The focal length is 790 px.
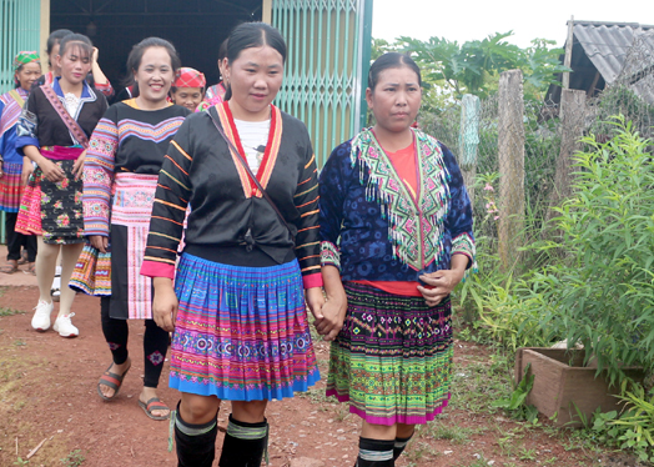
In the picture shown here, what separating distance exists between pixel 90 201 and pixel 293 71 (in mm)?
4299

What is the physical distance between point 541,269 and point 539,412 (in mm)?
1726

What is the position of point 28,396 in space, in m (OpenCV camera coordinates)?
(-1.60, 0.87, 4.10)

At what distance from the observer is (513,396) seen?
433cm

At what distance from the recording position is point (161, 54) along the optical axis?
3579 mm

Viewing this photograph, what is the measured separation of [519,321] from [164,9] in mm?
11821

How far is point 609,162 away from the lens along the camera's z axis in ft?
13.7

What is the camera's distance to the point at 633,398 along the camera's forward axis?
12.5 ft

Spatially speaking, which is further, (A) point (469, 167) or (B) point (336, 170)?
(A) point (469, 167)

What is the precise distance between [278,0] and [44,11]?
2254mm

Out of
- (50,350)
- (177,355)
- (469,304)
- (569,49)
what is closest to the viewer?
(177,355)

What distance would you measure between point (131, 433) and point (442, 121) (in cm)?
514

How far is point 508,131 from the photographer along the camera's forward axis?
5.90 meters

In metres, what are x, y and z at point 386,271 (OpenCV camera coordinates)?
(0.20, 0.13, 2.71)

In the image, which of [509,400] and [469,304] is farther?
[469,304]

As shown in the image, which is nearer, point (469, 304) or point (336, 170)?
point (336, 170)

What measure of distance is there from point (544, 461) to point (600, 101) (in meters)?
3.30

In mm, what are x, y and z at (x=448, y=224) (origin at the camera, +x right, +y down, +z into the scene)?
(428, -32, 2849)

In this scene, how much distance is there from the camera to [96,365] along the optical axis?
4.47 m

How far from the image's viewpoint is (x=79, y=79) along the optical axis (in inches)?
185

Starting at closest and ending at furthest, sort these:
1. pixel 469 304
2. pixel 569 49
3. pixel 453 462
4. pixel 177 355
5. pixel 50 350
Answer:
1. pixel 177 355
2. pixel 453 462
3. pixel 50 350
4. pixel 469 304
5. pixel 569 49

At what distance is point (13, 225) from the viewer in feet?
22.0

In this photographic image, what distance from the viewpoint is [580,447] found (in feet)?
12.7
